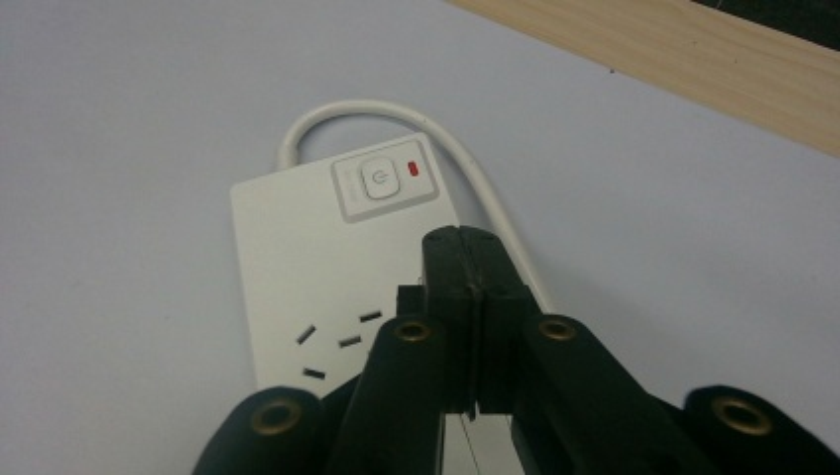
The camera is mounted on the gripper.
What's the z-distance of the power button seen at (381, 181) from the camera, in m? About 0.169 m
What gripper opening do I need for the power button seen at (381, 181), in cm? About 1.2 cm
